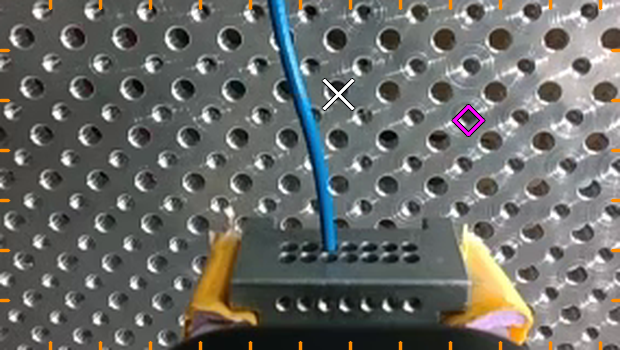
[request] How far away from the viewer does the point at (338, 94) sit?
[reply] Maybe 26 cm.
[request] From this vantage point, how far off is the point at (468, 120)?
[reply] I'd say 25 cm.
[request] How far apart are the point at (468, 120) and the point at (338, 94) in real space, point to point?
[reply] 5 cm or so.
